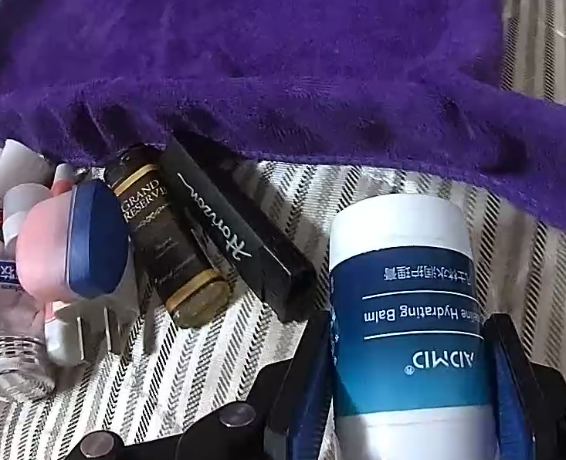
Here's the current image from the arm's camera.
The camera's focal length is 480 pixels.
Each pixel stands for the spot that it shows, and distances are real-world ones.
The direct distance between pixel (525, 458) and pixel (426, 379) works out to 1.0 inches.
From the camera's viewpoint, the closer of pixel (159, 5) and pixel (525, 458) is pixel (525, 458).
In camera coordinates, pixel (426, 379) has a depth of 3.3 inches.
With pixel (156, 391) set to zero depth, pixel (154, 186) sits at 1.0 inches.
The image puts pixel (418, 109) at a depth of 4.8 inches.
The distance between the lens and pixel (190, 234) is 6.5 inches.
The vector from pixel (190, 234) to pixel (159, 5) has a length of 6.1 inches.
